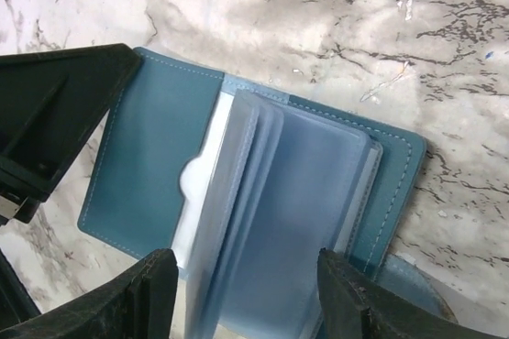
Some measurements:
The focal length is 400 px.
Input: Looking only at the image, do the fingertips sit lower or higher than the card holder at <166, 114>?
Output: lower
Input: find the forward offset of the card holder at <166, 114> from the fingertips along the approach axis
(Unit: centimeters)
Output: 8.1 centimeters
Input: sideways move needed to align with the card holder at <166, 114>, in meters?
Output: 0.040 meters to the left
